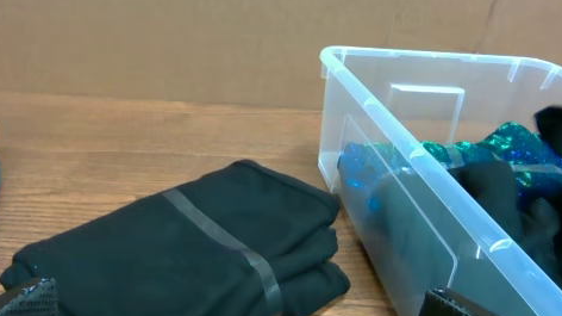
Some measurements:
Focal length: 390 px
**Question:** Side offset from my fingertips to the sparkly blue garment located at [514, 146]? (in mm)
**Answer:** 300 mm to the right

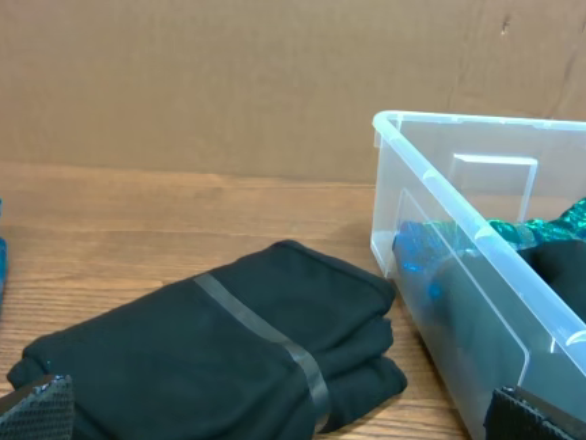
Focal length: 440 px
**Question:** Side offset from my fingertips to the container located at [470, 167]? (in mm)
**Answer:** 191 mm to the right

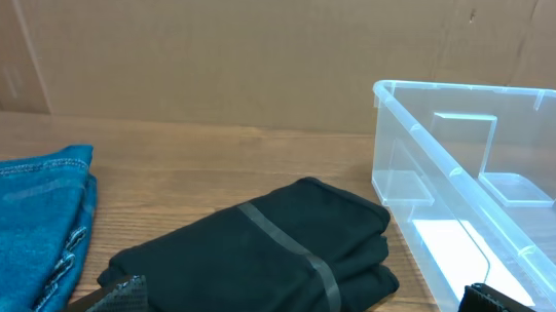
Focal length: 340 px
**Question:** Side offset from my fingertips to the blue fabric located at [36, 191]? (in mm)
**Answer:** 266 mm to the left

